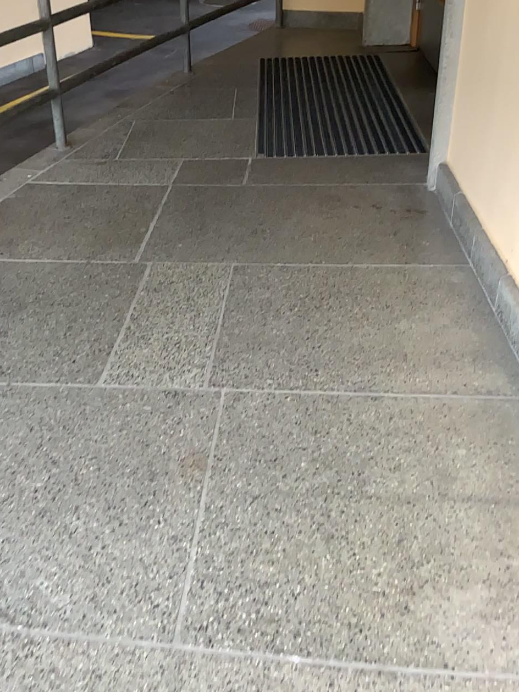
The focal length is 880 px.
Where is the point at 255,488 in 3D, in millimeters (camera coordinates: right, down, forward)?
(-7, 266, 1623)

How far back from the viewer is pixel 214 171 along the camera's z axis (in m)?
3.26

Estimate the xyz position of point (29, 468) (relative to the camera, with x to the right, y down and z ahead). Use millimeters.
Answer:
(-448, 238, 1680)

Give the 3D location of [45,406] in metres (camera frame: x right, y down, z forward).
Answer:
(-0.46, 0.13, 1.87)

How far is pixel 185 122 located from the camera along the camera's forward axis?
384 cm

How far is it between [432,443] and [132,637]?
28.8 inches

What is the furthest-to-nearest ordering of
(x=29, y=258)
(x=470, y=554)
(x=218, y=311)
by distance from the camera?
1. (x=29, y=258)
2. (x=218, y=311)
3. (x=470, y=554)

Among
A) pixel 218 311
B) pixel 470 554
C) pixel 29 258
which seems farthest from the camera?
pixel 29 258

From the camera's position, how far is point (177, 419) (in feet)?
5.99

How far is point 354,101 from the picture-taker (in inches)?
162

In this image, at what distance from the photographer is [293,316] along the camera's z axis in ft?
7.34

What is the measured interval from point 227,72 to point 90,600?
376 cm

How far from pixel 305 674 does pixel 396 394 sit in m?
0.79

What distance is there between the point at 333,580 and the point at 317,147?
2.39m

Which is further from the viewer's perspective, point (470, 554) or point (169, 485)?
point (169, 485)

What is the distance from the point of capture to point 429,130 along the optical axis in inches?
142

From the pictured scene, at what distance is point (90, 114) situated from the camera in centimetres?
397

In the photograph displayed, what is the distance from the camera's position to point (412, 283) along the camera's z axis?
7.90ft

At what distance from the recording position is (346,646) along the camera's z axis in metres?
1.30

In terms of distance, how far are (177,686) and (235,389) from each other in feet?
2.62

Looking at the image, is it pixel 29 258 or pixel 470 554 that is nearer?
pixel 470 554

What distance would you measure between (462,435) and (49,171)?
2.11m

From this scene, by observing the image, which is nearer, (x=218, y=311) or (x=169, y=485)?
(x=169, y=485)
